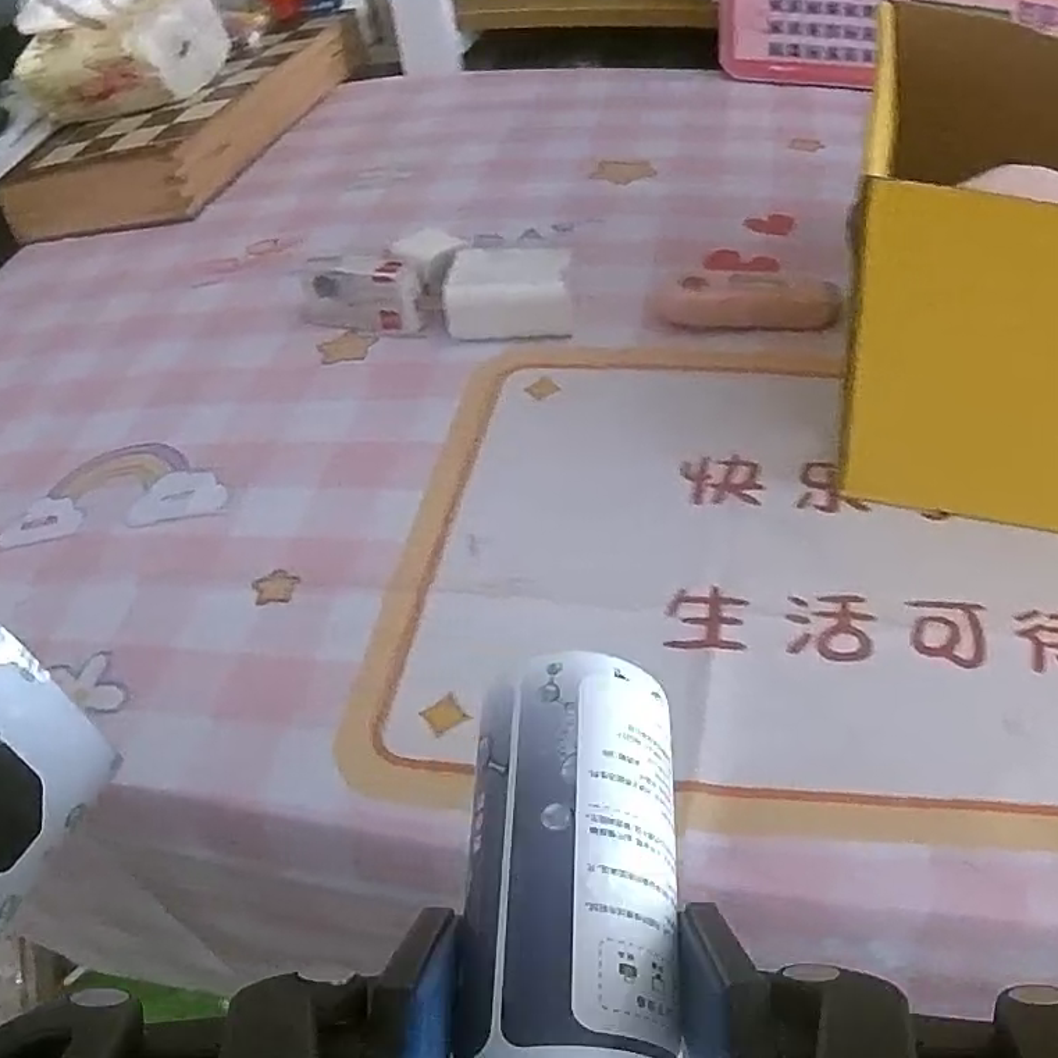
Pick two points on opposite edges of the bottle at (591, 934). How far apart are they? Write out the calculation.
Actual span: about 2.7 cm
Endpoints: (463, 938), (674, 932)
Apparent span = sqrt((674 - 463)^2 + (938 - 932)^2) = 211 px
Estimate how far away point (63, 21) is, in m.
0.528
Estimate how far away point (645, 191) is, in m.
0.493
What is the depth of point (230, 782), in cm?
29.0
